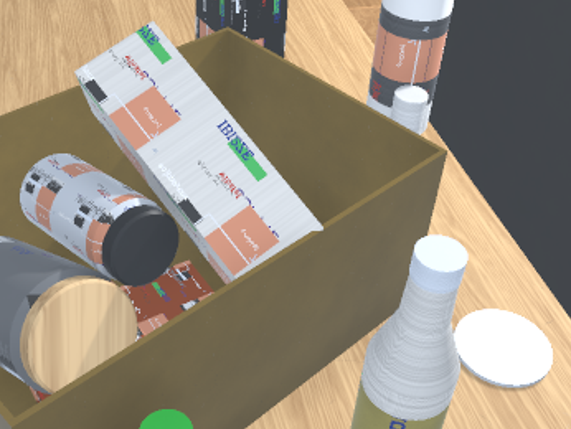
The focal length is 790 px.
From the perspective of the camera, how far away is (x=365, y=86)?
3.332 ft

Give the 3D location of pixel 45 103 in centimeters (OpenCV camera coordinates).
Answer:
(-19.5, -9.0, 64.2)

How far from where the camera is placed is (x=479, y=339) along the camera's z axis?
696mm

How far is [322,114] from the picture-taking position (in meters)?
0.705

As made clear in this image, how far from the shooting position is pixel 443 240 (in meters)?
0.450

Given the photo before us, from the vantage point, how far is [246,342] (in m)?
0.546

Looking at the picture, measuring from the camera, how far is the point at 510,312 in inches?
28.46

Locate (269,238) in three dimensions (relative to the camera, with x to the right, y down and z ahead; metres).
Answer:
(-0.011, 0.016, 0.538)

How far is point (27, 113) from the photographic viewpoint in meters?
0.634

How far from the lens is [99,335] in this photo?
527 mm

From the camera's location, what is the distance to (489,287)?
75.1 cm

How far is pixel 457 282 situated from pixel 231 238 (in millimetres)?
165

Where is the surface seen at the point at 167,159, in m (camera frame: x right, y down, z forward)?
(-0.082, -0.039, 0.552)
